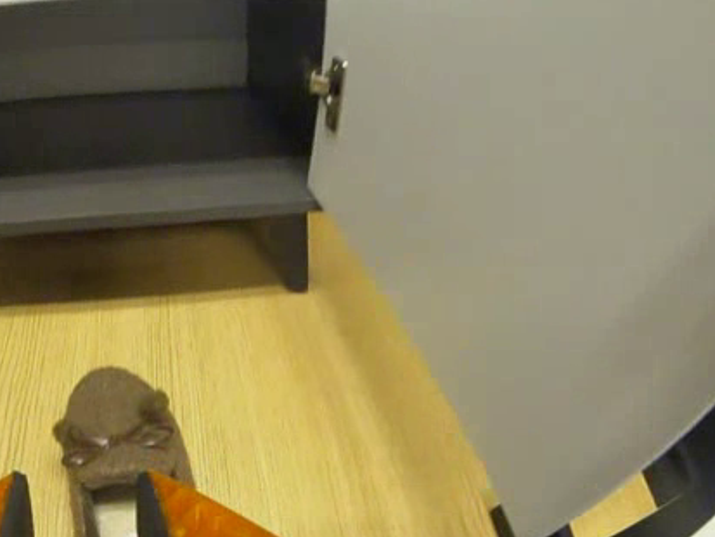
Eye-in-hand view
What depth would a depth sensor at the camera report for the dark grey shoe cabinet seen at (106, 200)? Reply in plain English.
Relative to the camera, the dark grey shoe cabinet seen at (106, 200) sits at a depth of 424mm.
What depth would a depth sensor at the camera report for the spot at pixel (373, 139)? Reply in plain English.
Relative to the camera, the spot at pixel (373, 139) sits at a depth of 389mm.
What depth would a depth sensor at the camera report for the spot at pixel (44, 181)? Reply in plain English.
Relative to the camera, the spot at pixel (44, 181) sits at a depth of 432mm.
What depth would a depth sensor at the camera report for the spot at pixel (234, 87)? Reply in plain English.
Relative to the camera, the spot at pixel (234, 87) sits at a depth of 677mm.
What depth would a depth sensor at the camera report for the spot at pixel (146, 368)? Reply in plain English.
Relative to the camera, the spot at pixel (146, 368) sits at a depth of 426mm.
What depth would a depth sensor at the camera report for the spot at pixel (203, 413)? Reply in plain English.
Relative to the camera, the spot at pixel (203, 413) sits at a depth of 407mm.
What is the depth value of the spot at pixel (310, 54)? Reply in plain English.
The image puts the spot at pixel (310, 54) at a depth of 475mm.
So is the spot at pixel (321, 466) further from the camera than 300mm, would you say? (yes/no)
yes
